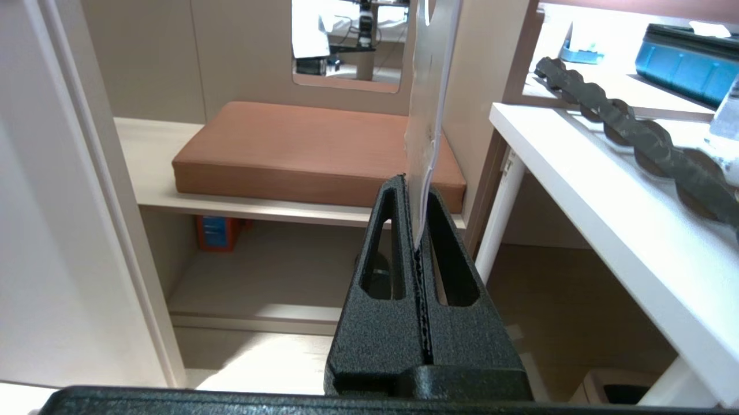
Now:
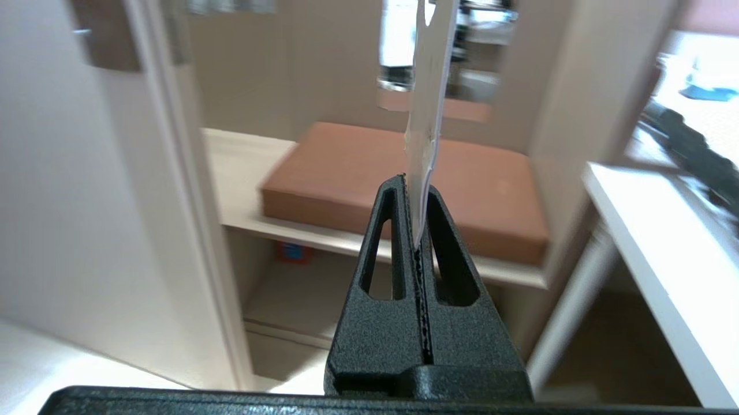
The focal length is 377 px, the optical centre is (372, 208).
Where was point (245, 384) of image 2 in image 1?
[176, 379]
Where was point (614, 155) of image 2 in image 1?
[513, 96]
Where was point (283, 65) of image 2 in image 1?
[190, 42]
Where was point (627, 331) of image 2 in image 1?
[541, 278]
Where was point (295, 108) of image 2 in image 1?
[207, 88]
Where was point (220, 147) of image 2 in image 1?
[124, 133]
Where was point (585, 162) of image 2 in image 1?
[491, 104]
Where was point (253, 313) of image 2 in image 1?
[178, 306]
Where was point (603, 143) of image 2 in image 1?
[502, 85]
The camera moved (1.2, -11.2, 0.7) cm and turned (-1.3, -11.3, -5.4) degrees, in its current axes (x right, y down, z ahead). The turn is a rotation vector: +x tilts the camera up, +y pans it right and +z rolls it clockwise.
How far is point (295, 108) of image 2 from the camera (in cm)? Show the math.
In image 1: (207, 88)
Lens distortion: small
With the camera's turn undone = (207, 88) rotated by (1.3, 11.3, 5.4) degrees = (300, 75)
Parallax in y = 75 - 108 = -33 px
Pixels from centre = 75 - 208 = -133 px
Depth = (focal length * move down - pixels from centre * move ahead) / parallax = (377 * (-11.2) - (-133) * 0.7) / (-33) = (-4222.4 - (-93.1)) / (-33) = -4129.3 / (-33) = 125.1 cm
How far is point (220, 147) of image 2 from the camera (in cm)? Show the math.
In image 1: (124, 133)
Lens distortion: small
With the camera's turn undone = (124, 133) rotated by (1.3, 11.3, 5.4) degrees = (226, 114)
Parallax in y = 114 - 147 = -33 px
Pixels from centre = 114 - 208 = -94 px
Depth = (focal length * move down - pixels from centre * move ahead) / parallax = (377 * (-11.2) - (-94) * 0.7) / (-33) = (-4222.4 - (-65.8)) / (-33) = -4156.6 / (-33) = 126.0 cm
